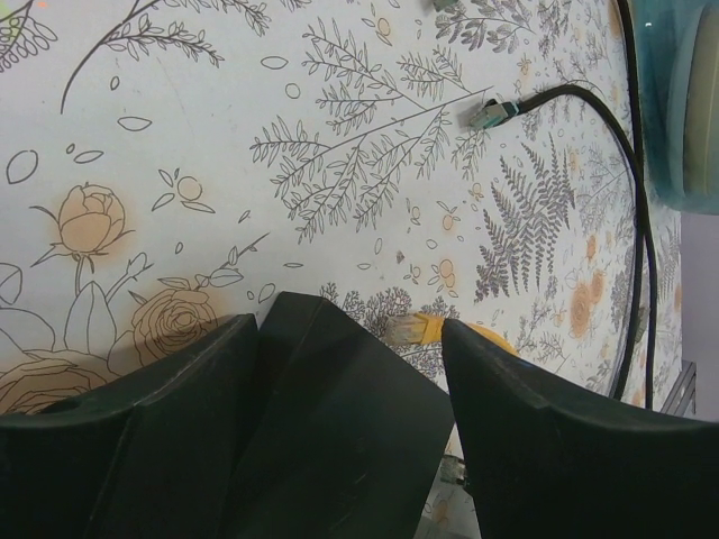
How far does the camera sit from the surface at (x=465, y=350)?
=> It's roughly 119 millimeters from the lens.
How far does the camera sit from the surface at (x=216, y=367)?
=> It's roughly 110 millimeters from the lens.
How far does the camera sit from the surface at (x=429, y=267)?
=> It's roughly 222 millimeters from the lens.
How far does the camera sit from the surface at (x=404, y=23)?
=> It's roughly 201 millimeters from the lens.
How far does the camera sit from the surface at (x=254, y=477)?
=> It's roughly 125 millimeters from the lens.
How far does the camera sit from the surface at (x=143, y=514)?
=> It's roughly 74 millimeters from the lens.
